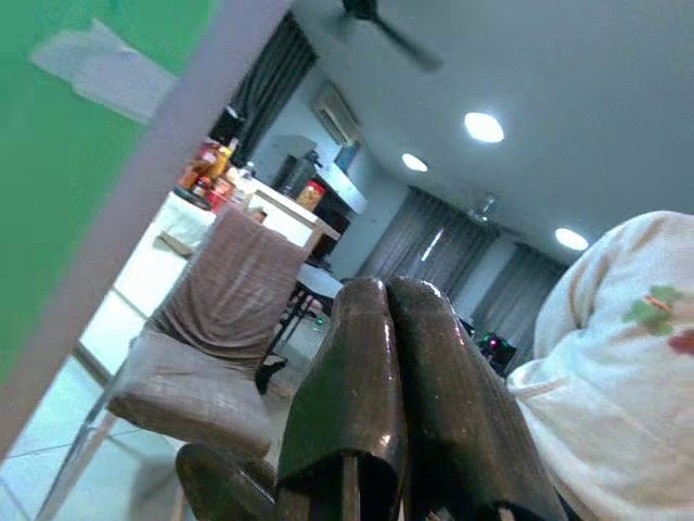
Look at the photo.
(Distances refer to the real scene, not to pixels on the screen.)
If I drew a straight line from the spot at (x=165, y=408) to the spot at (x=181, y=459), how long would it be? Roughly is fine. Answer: My estimate is 987 mm.
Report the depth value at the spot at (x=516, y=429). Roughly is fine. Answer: It's 61 mm away.
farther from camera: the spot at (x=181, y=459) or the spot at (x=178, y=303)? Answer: Looks like the spot at (x=178, y=303).
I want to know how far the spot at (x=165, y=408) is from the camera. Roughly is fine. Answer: The camera is 990 mm from the spot at (x=165, y=408).
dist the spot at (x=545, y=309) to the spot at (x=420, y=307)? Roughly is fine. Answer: They're about 764 mm apart.
